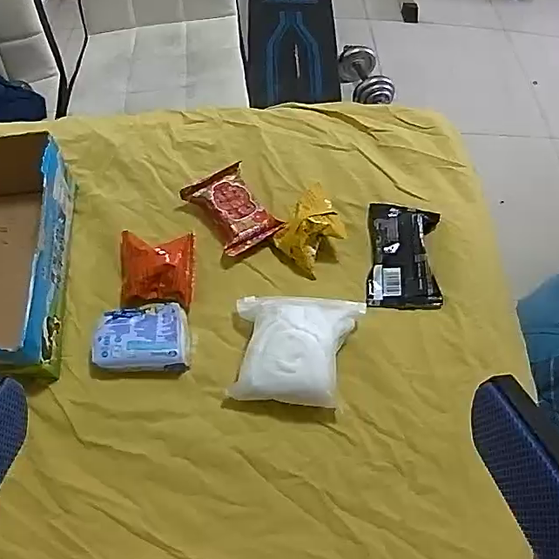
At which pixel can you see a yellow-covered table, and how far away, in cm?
218,486, 48.2cm
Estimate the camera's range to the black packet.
58.6cm.
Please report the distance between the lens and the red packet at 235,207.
62.4cm.
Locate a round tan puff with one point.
Round tan puff not found.
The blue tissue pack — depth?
53.3cm.
